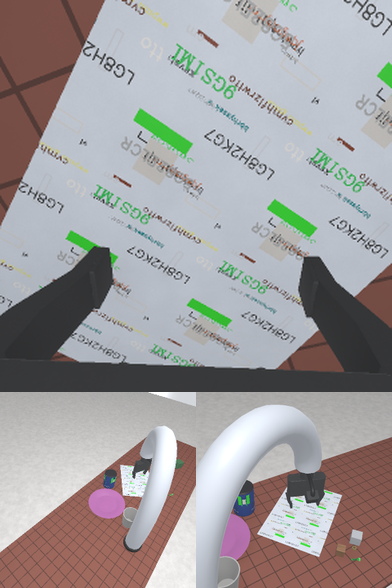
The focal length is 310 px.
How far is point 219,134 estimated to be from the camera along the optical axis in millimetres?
162

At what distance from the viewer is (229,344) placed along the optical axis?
0.219 meters

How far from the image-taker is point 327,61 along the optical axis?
0.141 m

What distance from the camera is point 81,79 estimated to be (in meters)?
0.161

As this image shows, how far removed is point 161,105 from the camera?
160 millimetres

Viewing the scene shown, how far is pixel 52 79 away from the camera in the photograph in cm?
16.3

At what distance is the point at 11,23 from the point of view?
155 millimetres

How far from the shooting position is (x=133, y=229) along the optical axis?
19.1cm

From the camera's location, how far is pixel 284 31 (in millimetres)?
139
